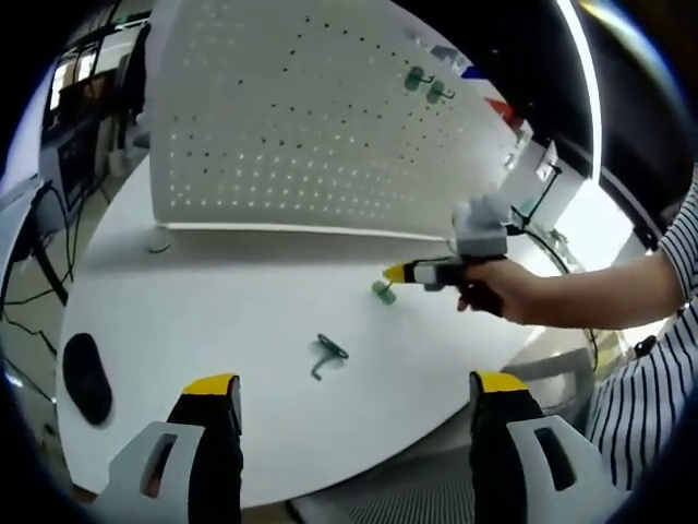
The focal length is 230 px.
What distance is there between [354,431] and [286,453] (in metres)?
0.08

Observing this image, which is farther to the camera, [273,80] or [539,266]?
[539,266]

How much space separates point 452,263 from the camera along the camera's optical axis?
258 millimetres

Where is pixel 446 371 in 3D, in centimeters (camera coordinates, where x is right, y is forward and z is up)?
(14.0, 30.1, -15.6)

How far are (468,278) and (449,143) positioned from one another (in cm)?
28.9

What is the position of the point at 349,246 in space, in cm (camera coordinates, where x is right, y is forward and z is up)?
(-0.6, 43.3, 3.9)

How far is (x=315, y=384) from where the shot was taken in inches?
8.98

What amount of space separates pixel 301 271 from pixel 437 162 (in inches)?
13.10

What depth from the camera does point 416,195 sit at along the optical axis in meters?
0.46

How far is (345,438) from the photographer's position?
19.2 centimetres

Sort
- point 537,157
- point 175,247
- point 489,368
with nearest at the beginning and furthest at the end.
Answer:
point 175,247 < point 489,368 < point 537,157

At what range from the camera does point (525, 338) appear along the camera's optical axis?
444 millimetres

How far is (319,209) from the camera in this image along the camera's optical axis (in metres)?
0.39

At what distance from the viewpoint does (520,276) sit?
0.678 ft

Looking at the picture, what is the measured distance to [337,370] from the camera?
0.820ft

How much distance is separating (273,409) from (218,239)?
260mm

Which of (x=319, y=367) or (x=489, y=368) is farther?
(x=489, y=368)
